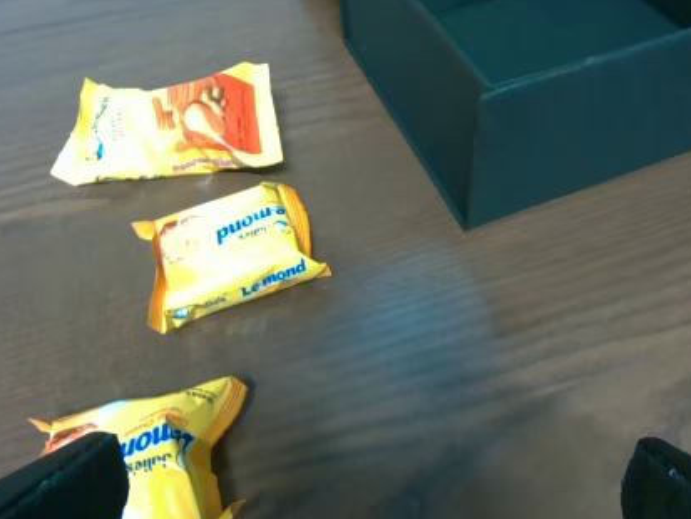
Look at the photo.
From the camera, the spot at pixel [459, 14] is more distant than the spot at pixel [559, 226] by 11.3 centimetres.
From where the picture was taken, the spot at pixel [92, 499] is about 8.8 centimetres away.
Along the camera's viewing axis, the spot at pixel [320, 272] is 24.2 centimetres out.
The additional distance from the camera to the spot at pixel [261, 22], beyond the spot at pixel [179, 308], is 16.4 centimetres.
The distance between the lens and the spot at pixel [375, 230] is 26.6 centimetres.
